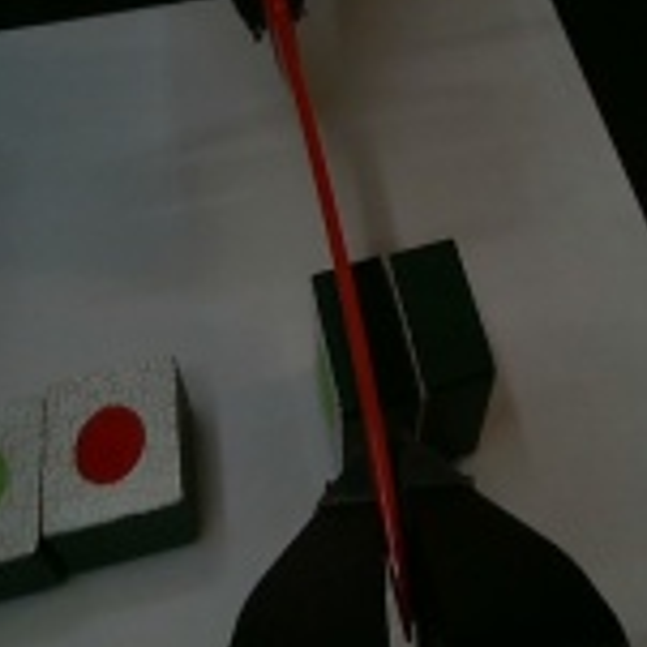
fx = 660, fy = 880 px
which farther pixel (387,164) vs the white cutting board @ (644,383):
pixel (387,164)
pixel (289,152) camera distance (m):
0.272
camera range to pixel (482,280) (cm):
23.7
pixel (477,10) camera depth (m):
0.306
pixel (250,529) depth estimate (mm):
200
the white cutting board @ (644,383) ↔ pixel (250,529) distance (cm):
13.4
